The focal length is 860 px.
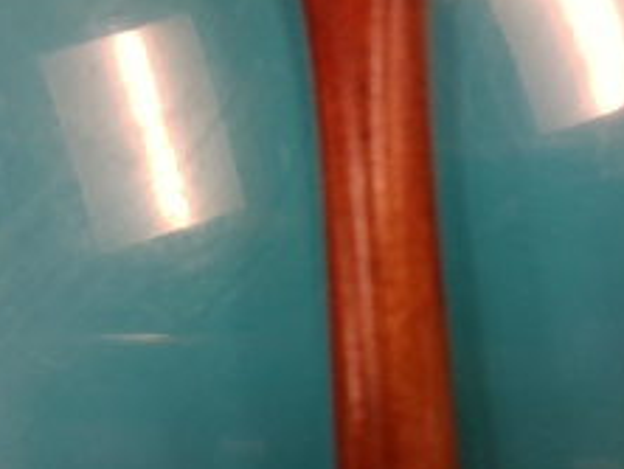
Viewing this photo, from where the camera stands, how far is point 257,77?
0.245 ft

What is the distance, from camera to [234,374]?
74 millimetres

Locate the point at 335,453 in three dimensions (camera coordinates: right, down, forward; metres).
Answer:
(0.002, 0.018, 0.072)

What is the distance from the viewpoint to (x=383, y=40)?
0.225 feet

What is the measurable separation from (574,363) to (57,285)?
0.148 ft

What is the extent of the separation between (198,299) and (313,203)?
1.3cm

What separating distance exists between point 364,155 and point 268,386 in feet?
0.07

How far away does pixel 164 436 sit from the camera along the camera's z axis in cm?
7.4

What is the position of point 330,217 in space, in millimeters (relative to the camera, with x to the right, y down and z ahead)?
(2, -1, 71)

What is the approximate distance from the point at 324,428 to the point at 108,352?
0.02 meters

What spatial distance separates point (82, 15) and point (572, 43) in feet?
0.14

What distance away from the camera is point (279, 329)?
7.3 cm

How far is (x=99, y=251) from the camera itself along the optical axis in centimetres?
7.6

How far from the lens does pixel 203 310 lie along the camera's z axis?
2.94 inches

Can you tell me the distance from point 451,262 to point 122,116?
3.1 centimetres

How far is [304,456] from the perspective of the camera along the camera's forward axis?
7.3 cm

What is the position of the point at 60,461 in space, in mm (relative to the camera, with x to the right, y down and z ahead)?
(-22, 20, 75)

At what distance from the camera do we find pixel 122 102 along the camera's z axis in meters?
0.07
